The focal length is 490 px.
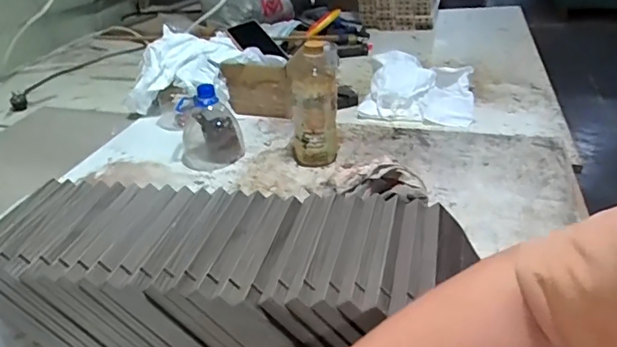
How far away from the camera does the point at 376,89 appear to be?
1129 mm

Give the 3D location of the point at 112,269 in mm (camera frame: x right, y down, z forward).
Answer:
(-174, 85, 438)

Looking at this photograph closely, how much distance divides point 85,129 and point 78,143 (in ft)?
0.231

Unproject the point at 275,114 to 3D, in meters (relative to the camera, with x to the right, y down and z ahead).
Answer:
(-0.071, -0.128, 1.068)

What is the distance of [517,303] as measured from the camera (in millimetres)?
275

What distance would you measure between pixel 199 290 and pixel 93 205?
197 millimetres

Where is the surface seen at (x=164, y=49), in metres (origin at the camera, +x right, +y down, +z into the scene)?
(-0.304, -0.262, 1.044)

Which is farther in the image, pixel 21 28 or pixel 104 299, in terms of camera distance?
pixel 21 28

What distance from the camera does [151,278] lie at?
422 millimetres

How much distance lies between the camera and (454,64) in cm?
124.2

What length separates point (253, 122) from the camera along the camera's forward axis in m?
1.036

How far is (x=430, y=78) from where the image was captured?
1.084 m

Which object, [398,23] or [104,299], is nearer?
[104,299]

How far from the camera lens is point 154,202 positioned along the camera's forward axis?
513mm

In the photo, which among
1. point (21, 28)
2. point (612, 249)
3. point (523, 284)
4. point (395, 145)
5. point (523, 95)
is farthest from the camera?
point (21, 28)

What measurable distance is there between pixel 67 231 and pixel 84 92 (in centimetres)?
92.1

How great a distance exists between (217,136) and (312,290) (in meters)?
0.509

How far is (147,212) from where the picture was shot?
0.501 m

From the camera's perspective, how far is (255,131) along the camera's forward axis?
1.003 m

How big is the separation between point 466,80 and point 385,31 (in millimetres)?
598

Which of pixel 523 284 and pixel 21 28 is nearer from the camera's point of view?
pixel 523 284

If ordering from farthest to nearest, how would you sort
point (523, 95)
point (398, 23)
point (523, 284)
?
point (398, 23)
point (523, 95)
point (523, 284)

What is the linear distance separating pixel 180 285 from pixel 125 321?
0.076 meters
